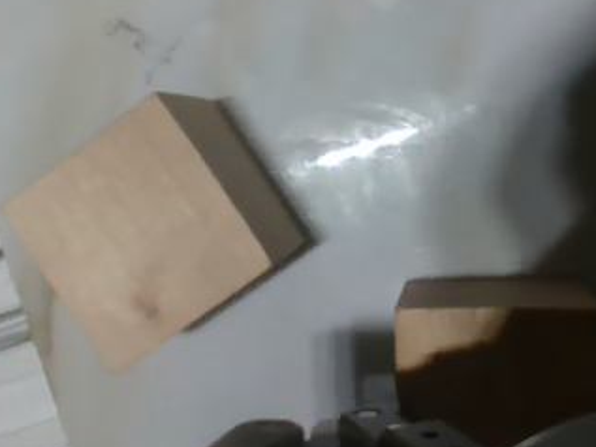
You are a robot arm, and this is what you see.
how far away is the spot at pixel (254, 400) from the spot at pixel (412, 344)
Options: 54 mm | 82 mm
82 mm
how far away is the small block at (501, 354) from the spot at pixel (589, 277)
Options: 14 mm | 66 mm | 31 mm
66 mm
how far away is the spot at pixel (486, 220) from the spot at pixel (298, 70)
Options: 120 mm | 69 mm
69 mm
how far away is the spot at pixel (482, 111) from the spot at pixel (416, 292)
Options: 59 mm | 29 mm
59 mm
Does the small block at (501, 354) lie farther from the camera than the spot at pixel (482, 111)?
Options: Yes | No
No
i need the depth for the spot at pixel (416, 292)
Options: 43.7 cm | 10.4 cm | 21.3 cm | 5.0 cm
21.3 cm
